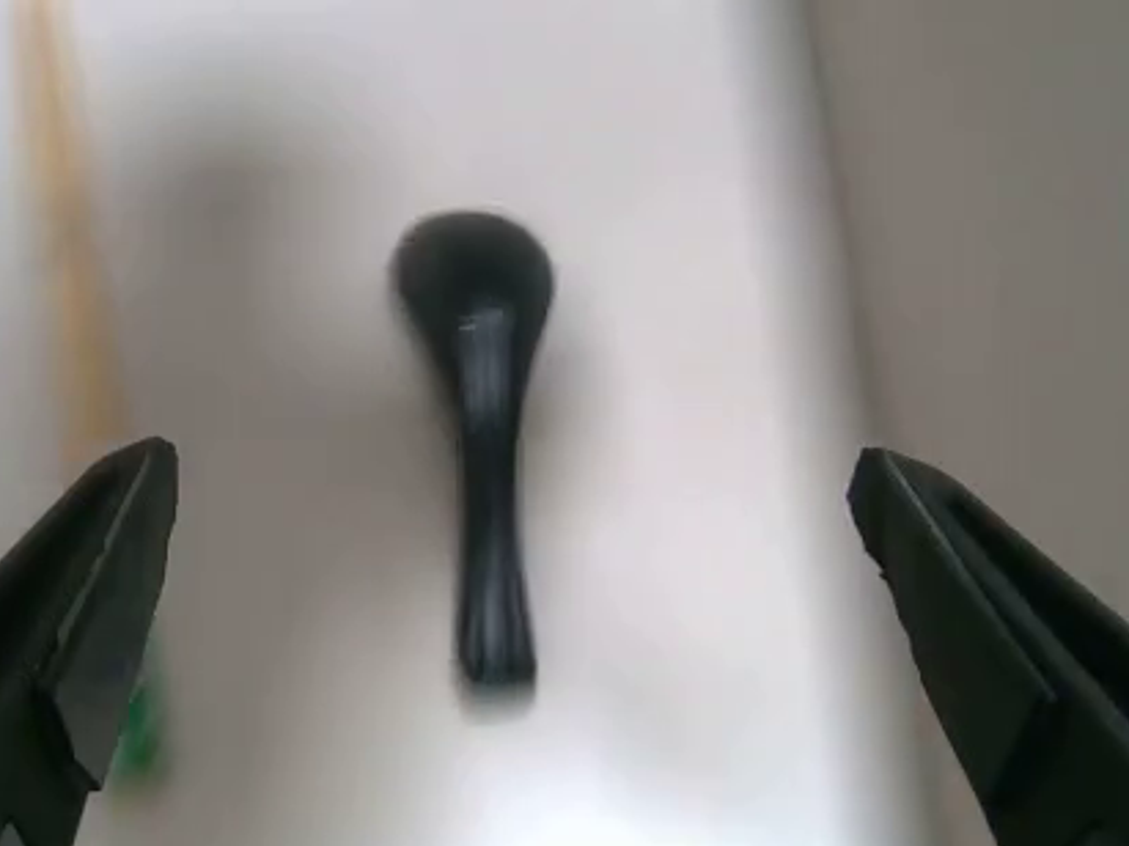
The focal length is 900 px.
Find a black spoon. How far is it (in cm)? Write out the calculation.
Location: (493, 523)
Endpoints: (472, 212), (472, 688)
Size in pixels = 688 - 212 = 476 px
True size ≈ 13.8 cm
Distance = focal length · true size / size in pixels = 900 · 13.8 / 476 = 26.1 cm
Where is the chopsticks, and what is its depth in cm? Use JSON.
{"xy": [70, 276], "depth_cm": 27.0}
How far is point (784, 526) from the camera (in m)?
0.27
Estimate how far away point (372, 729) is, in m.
0.25
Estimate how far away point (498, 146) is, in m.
0.28
